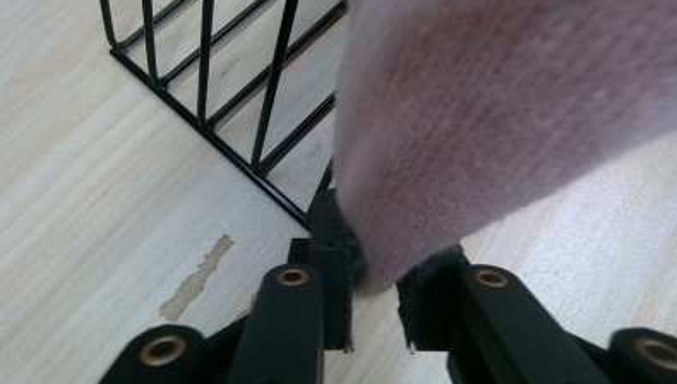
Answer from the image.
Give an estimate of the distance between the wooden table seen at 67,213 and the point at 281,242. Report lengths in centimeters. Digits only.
9.2
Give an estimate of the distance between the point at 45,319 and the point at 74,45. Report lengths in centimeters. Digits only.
13.0
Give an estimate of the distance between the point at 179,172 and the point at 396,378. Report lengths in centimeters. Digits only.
12.3
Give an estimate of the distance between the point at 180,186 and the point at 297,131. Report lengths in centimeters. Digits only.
5.6
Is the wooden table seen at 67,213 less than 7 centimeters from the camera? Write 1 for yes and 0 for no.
0
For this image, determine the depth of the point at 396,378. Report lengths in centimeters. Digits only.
13.8
